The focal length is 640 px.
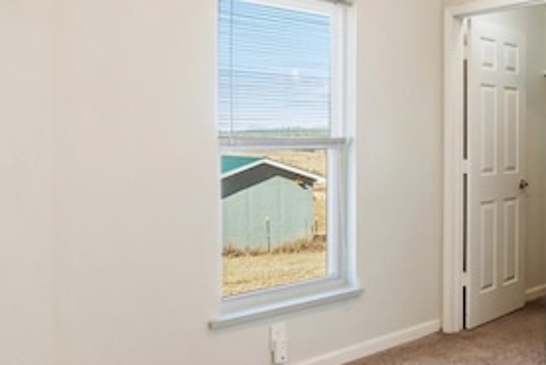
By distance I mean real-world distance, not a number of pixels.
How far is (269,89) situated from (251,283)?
0.94 metres

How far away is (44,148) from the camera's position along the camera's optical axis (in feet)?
7.96

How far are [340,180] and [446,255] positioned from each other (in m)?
0.93

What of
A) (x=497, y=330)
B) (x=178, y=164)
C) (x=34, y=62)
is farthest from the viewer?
(x=497, y=330)

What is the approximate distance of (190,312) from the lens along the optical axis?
9.44 ft

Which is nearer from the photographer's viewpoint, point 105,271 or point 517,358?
point 105,271

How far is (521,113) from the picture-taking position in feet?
13.8

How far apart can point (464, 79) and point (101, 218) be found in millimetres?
2247

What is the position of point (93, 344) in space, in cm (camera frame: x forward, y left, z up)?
(263, 67, -63)

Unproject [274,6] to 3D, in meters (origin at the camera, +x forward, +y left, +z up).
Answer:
(3.15, -0.02, 0.85)

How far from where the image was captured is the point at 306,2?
128 inches

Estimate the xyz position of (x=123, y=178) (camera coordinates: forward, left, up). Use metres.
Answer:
(2.69, 0.58, 0.02)

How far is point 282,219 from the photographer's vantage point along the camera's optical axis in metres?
3.28

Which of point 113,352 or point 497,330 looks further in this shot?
point 497,330

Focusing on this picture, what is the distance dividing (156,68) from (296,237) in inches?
44.3

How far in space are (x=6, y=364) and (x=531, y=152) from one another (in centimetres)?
348

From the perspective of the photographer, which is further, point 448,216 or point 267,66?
point 448,216

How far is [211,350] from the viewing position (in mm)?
2938

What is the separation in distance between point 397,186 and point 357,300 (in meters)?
0.68

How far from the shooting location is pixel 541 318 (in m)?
3.99

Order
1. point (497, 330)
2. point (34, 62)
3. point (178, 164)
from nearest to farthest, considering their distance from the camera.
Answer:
1. point (34, 62)
2. point (178, 164)
3. point (497, 330)

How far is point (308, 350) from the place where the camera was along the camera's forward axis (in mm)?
3244

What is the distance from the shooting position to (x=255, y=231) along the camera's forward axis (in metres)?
3.19
